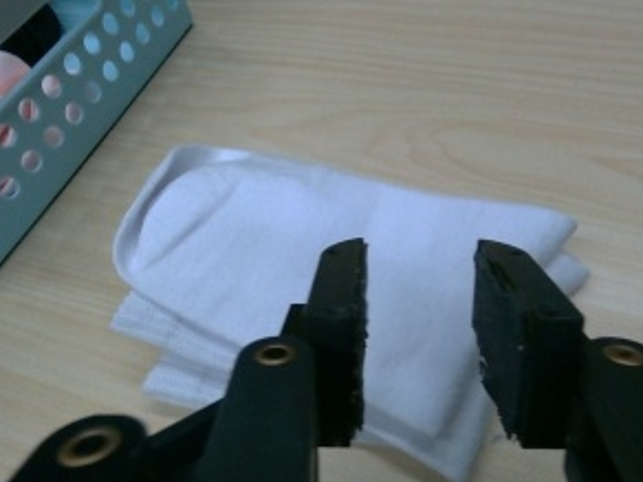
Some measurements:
Along the camera's viewing axis, the basket located at (78, 93) is 9.2 inches out.
Pixel (639, 12) and the white socks located at (276, 249) differ in depth, and the closer of them is the white socks located at (276, 249).
The camera is separated from pixel (575, 320) by 2.6 inches.
The Euclidean distance from the basket located at (78, 93) to the white socks located at (276, 249) measures 5.0 inches.
